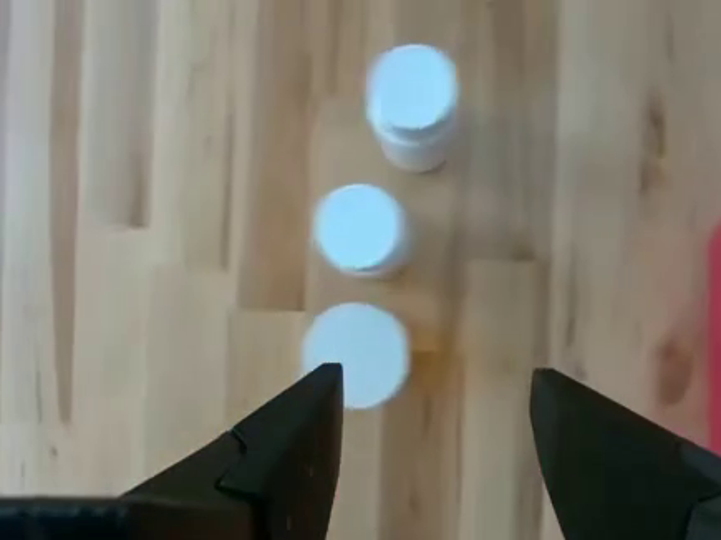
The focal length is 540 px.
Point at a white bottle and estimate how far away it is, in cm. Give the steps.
Location: (413, 83)
Edge pixels: (367, 108), (456, 108)
Span in the image = 456 − 367 = 89 px
Physical span ≈ 3.7 cm
Depth = focal length × physical span / span in the image = 540 × 3.7 / 89 = 22.4 cm
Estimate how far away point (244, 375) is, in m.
0.299
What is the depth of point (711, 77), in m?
0.280
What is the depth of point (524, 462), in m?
0.287
